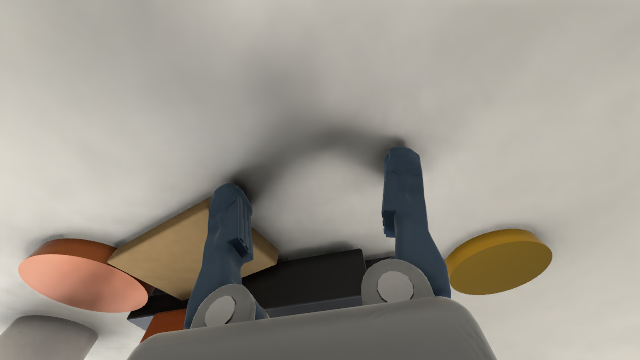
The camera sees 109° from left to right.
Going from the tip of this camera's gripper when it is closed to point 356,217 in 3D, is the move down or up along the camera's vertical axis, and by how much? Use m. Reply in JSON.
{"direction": "down", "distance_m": 0.022}

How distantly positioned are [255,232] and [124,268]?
0.293ft

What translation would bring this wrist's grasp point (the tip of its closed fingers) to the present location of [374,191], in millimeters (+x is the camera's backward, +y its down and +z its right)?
(-7, 6, 34)

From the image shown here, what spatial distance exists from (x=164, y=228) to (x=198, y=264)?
0.110 feet

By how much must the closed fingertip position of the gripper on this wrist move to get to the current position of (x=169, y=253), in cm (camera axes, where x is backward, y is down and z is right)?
(-1.7, 4.4, -8.8)

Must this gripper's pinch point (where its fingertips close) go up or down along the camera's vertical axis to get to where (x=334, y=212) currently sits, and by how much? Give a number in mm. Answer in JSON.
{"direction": "down", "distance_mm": 19}

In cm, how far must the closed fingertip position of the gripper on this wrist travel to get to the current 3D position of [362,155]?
2.9

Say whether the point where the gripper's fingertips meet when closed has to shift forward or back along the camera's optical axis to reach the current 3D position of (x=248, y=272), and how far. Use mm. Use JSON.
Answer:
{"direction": "forward", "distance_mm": 31}

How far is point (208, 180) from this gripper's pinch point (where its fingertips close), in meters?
0.06

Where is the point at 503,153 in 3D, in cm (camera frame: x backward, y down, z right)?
(-11.7, -1.3, 9.3)

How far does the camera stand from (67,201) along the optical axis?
5.12 inches

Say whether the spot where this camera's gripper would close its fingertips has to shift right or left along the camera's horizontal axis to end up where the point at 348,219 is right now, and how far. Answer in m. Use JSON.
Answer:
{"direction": "right", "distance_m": 0.021}

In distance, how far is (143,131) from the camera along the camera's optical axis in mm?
106

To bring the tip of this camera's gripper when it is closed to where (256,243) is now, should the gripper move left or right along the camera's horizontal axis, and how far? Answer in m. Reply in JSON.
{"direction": "left", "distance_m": 0.035}

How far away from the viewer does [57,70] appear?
0.296 feet

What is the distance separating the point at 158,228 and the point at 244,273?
59 mm

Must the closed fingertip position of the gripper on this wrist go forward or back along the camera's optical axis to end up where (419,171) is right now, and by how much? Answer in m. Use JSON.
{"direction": "back", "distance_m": 0.027}

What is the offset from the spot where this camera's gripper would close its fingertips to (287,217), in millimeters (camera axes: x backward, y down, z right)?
(-18, 22, -16)

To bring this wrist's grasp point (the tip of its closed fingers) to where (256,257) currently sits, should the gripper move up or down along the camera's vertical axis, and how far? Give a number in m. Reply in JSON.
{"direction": "down", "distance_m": 0.048}

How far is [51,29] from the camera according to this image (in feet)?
0.27
